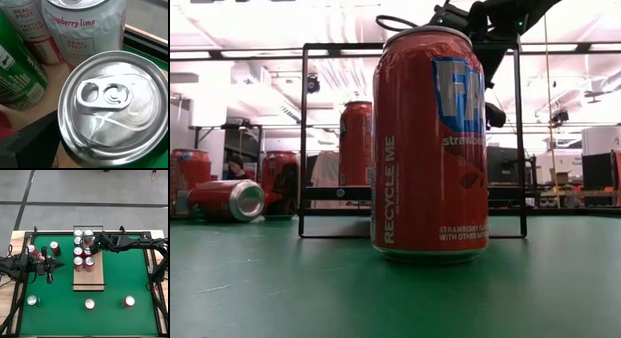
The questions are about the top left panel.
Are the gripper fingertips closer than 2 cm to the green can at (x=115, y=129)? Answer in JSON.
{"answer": false}
